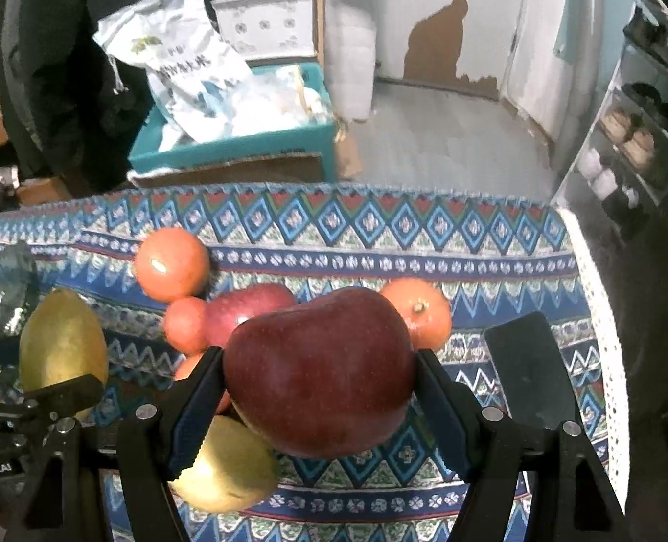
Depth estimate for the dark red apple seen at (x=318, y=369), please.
3.2 inches.

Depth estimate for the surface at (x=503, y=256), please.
10.9 inches.

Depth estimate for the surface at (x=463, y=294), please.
10.3 inches.

